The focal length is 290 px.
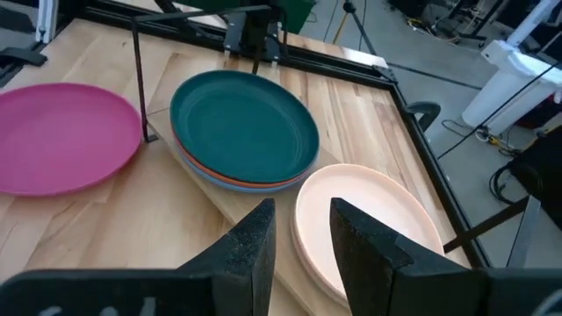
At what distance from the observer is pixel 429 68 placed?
3147 millimetres

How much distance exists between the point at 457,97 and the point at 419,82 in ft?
1.376

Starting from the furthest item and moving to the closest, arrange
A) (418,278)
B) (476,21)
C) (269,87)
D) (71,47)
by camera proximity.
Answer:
(476,21), (71,47), (269,87), (418,278)

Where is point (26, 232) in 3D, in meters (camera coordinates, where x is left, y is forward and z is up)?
(0.267, 0.298, -0.076)

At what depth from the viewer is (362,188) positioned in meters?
0.377

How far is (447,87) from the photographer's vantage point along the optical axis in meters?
2.942

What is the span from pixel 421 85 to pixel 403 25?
1578 millimetres

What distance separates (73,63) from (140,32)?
0.530ft

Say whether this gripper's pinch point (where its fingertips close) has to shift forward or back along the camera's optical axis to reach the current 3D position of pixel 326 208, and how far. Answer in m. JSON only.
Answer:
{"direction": "forward", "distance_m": 0.242}

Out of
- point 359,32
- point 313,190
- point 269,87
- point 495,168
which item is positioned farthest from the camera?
point 359,32

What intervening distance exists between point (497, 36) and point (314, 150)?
5.628m

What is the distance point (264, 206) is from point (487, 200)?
232.3 cm

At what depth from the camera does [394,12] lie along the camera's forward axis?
4130 millimetres

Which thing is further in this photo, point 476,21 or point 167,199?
point 476,21

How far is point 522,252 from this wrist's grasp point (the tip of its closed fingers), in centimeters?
22.7

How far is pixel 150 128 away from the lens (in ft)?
1.415

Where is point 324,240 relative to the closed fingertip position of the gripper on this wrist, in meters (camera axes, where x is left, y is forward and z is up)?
(-0.041, 0.219, -0.073)

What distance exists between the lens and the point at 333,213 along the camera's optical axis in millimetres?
101

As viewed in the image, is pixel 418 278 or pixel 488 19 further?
pixel 488 19

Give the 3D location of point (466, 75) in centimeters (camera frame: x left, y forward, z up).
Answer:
(-219.2, 331.0, 99.9)

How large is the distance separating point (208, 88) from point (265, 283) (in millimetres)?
339

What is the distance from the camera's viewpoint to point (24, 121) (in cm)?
37.5

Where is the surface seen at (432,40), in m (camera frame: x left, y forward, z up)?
(-2.045, 3.781, 1.598)

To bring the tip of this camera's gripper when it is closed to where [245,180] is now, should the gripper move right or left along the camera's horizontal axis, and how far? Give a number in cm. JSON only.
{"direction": "left", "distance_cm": 4.8}

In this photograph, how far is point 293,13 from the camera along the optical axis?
61.58 inches

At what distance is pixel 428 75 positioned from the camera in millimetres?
2991

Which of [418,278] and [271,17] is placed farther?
[271,17]
